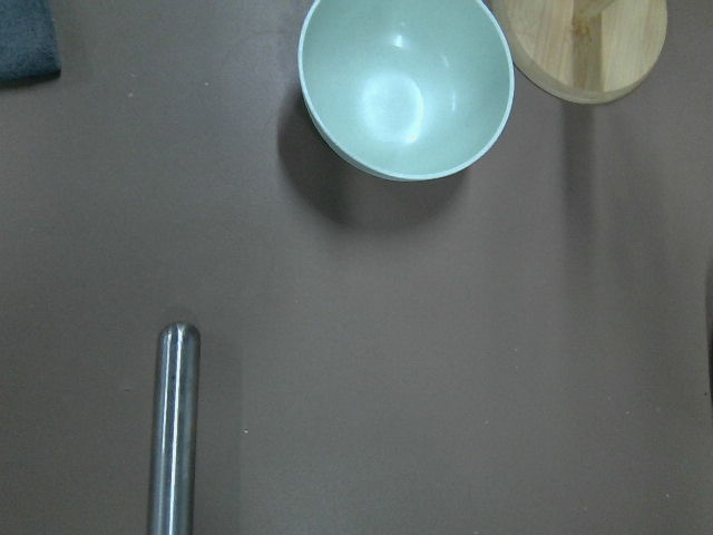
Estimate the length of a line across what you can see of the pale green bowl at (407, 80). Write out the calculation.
Physical size ≈ 13.0 cm
Edge pixels: (302, 90), (513, 90)
Size in the image = 513 − 302 = 211 px
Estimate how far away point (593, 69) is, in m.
0.39
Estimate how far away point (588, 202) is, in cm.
38.7
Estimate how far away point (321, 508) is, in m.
0.33
